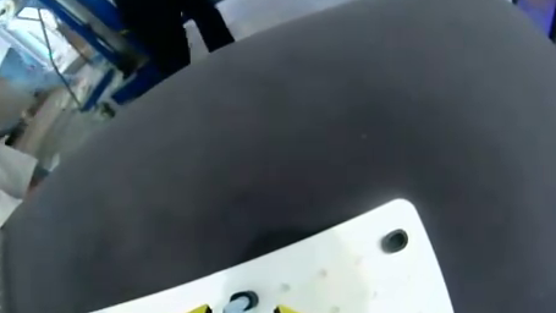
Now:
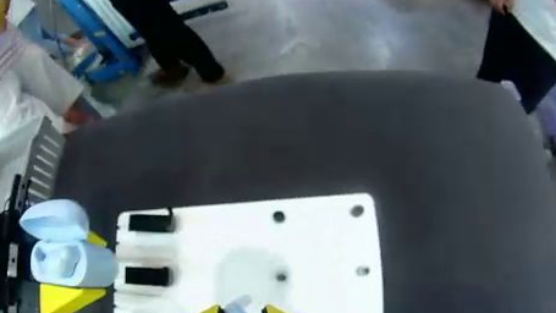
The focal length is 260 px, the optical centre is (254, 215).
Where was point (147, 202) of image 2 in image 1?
[73, 301]
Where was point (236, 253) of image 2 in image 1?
out of view
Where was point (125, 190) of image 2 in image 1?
[52, 287]
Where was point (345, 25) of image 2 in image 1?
[288, 8]
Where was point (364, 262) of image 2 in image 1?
out of view
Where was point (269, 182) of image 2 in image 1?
[215, 232]
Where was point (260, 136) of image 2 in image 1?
[184, 154]
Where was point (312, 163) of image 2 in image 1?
[281, 170]
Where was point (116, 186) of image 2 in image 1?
[44, 283]
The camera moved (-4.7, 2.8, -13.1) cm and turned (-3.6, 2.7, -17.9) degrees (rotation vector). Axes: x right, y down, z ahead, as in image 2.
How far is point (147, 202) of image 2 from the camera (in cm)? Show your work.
Match in image 1: (73, 301)
Lens distortion: too large to triangulate
Depth ≈ 30.2 cm
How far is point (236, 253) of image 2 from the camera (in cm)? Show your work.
Match in image 1: out of view, so can't triangulate
Depth ≈ 26.0 cm
